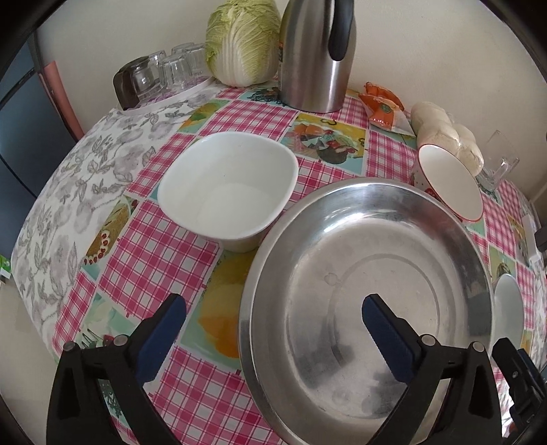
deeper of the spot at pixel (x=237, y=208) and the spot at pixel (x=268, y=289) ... The spot at pixel (x=237, y=208)
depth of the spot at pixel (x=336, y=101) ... 313 mm
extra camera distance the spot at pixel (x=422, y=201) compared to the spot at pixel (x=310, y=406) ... 60 mm
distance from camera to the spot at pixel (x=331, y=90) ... 291 mm
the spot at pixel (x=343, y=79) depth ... 281 mm
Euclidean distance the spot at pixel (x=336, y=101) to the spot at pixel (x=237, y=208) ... 265 mm
